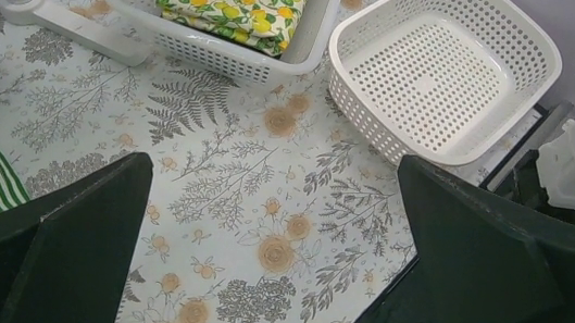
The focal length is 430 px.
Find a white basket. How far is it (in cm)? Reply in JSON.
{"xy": [442, 64], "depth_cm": 68.6}
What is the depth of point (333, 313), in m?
0.455
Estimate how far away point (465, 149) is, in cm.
58.6
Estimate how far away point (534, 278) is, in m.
0.071
